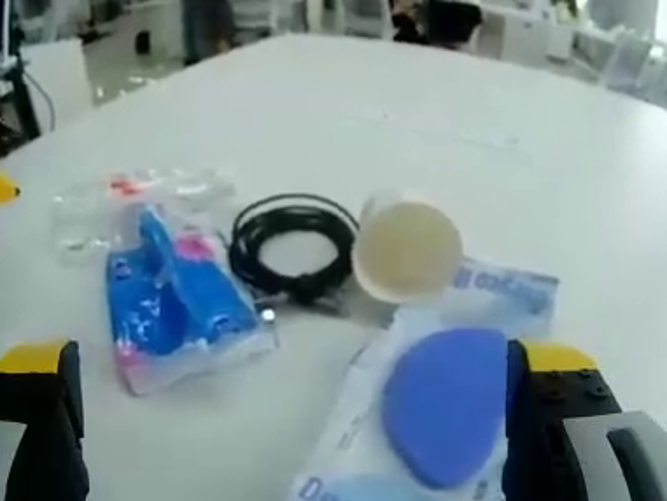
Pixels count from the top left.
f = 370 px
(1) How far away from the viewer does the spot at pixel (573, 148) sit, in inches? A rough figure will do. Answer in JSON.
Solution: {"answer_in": 18}
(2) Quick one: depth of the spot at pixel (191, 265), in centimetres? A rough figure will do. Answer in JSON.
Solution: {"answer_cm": 25}
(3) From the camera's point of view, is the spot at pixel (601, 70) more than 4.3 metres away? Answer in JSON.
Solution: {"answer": false}
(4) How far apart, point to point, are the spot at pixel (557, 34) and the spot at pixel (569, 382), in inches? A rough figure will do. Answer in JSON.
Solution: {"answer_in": 128}
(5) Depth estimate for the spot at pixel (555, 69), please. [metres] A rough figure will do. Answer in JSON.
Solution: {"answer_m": 2.33}
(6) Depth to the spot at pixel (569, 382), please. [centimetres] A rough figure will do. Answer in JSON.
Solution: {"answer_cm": 8}
